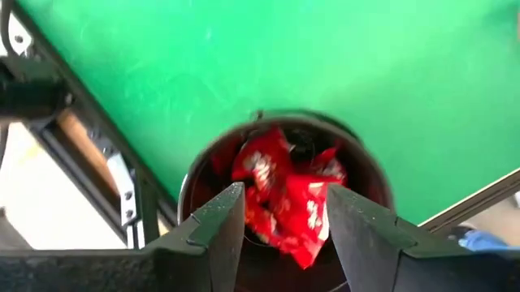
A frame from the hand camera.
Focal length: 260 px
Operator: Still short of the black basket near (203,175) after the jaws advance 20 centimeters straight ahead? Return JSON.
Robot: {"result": false}
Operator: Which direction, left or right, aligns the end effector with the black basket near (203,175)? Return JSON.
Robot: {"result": "left"}
